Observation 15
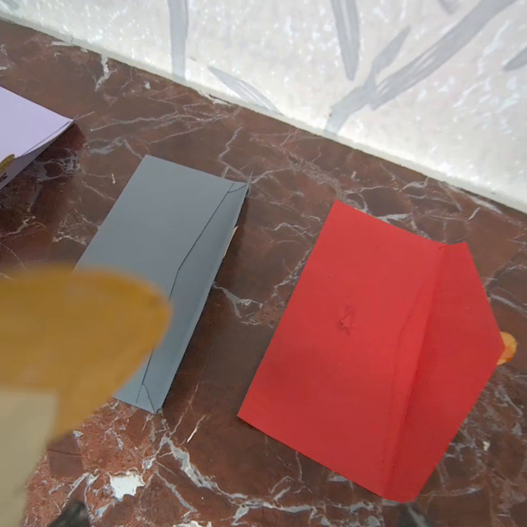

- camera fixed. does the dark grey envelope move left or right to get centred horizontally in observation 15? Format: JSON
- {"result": "right"}
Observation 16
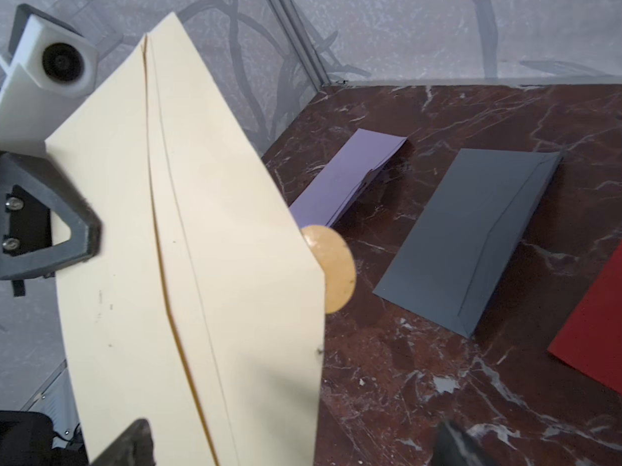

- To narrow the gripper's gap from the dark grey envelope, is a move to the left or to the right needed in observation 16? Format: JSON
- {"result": "right"}
